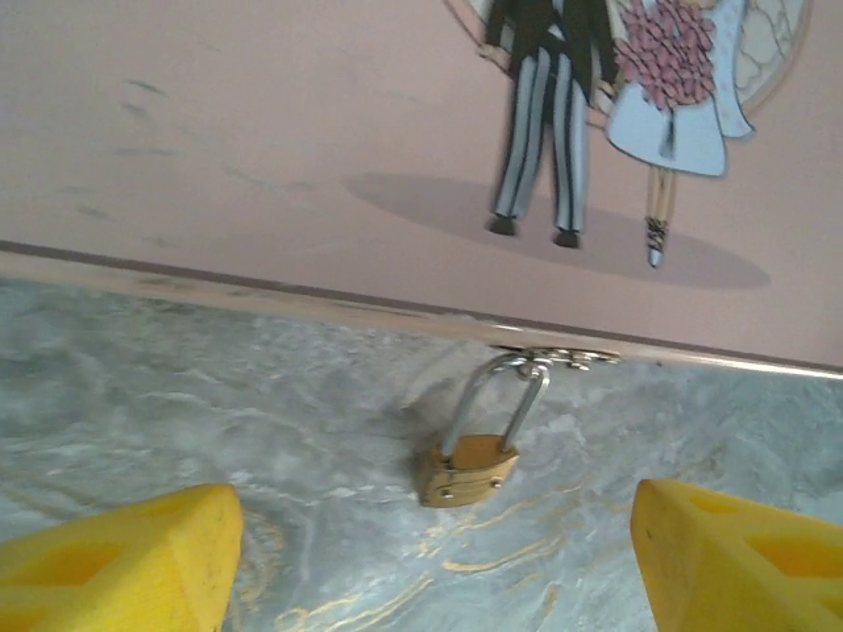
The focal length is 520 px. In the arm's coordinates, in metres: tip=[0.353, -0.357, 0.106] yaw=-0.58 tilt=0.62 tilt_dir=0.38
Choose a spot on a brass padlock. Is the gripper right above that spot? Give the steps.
Brass padlock: pixel (464, 470)
Where the gripper would land: (339, 434)
Gap right in the image ≈ 0.034 m
Gap up in the image ≈ -0.010 m
Image right, in the arm's axes = (cos(yaw), sin(yaw)) = (cos(-0.58), sin(-0.58)) = (0.836, -0.548)
Image up, in the arm's axes = (-sin(yaw), cos(yaw)) = (0.548, 0.836)
Move = gap right * image right + gap up * image up = 0.034 * (0.836, -0.548) + (-0.010) * (0.548, 0.836) = (0.023, -0.027) m
Target = tip + move = (0.353, -0.357) + (0.023, -0.027) = (0.376, -0.384) m
Distance to move = sqrt(0.023^2 + (-0.027)^2) = 0.035 m
Lined up (within 0.02 m)? 0.035 >= 0.02, so no
